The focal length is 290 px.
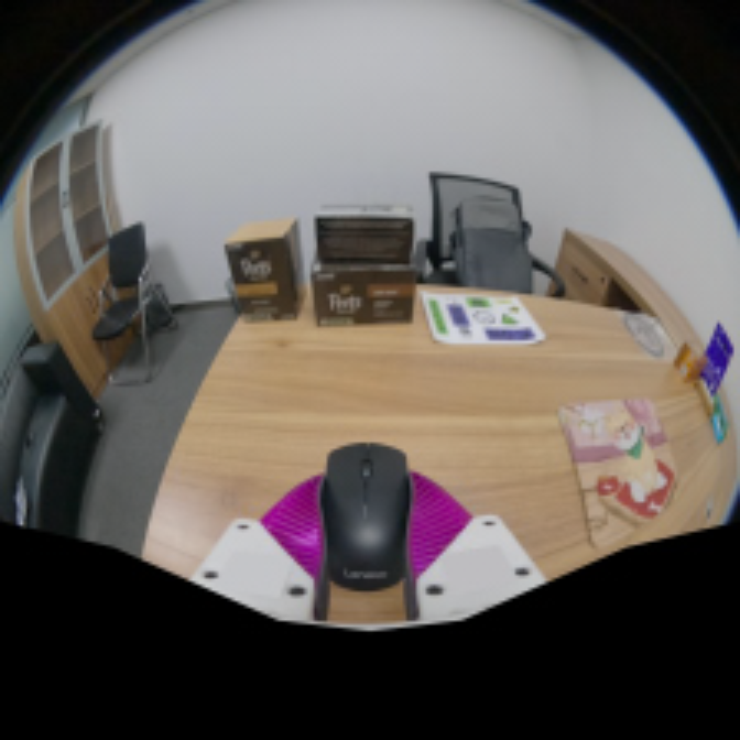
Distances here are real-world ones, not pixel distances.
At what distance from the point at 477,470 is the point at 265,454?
226mm

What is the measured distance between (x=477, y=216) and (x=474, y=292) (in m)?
0.630

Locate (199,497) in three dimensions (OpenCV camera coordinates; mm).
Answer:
(-183, 138, 247)

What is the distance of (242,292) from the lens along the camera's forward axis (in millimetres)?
408

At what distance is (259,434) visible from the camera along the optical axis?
307 millimetres

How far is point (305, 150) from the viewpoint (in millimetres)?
1137

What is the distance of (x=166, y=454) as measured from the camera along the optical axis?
1.036m

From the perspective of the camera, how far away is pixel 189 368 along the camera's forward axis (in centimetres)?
141.3

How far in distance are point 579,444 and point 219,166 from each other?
1.872 metres

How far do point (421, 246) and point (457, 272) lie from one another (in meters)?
0.170

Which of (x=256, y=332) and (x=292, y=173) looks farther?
(x=292, y=173)

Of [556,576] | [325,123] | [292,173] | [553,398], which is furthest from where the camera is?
[292,173]

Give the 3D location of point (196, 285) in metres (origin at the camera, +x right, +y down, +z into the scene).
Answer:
(-1.208, -0.575, 1.687)

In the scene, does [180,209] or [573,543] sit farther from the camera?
[180,209]

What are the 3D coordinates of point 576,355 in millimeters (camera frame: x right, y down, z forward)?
(351, -23, 400)

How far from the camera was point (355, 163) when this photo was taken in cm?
119.9

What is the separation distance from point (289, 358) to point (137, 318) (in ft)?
6.689

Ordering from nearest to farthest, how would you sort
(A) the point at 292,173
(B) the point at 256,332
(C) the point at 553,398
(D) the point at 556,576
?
(D) the point at 556,576 < (C) the point at 553,398 < (B) the point at 256,332 < (A) the point at 292,173

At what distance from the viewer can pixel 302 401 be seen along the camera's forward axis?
0.341m

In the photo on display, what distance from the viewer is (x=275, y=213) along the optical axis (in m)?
1.387

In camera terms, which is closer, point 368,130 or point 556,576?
point 556,576

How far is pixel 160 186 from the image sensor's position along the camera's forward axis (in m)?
1.146

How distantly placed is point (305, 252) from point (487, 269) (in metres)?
1.052
